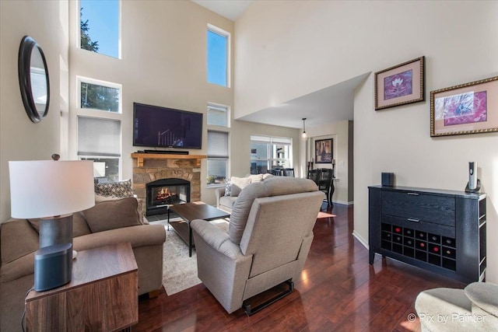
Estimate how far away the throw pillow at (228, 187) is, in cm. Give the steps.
Opposite edges: (228, 178), (227, 196)
True span ≈ 40.5 cm
Span in the image = √((228 - 227)² + (196 - 178)²) = 18 px
Focal length ≈ 210 px
Distance from the camera = focal length · true span / span in the image = 210 · 40.5 / 18 = 472.5 cm
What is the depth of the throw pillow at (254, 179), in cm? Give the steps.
Opposite edges: (249, 178), (263, 176)
True span ≈ 31.4 cm
Span in the image = √((263 - 249)² + (178 - 176)²) = 14 px
Distance from the camera = focal length · true span / span in the image = 210 · 31.4 / 14 = 471.0 cm
